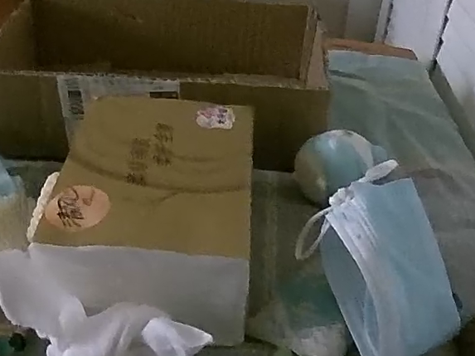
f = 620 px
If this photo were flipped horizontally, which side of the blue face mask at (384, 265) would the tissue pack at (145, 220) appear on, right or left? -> right
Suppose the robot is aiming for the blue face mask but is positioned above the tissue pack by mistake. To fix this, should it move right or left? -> right
